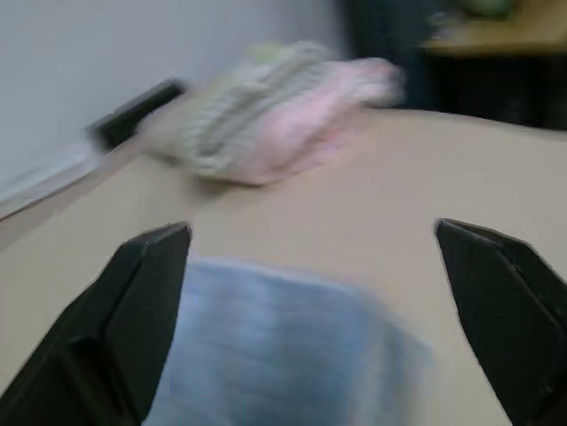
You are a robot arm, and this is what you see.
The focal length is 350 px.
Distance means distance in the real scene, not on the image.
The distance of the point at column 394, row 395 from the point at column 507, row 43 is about 37 in.
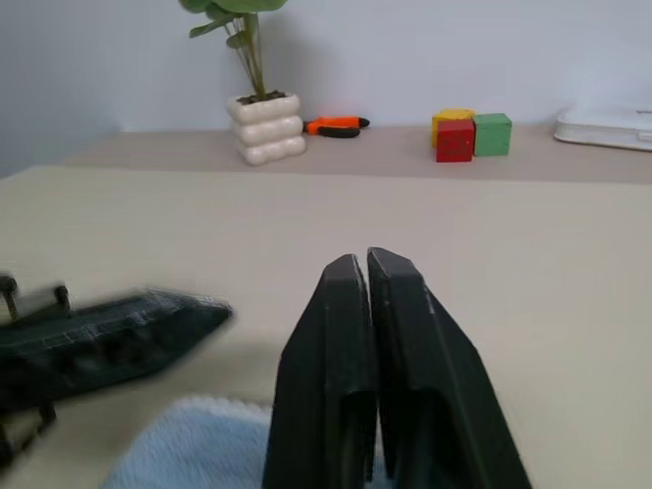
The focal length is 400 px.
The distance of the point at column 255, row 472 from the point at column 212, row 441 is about 1 in.
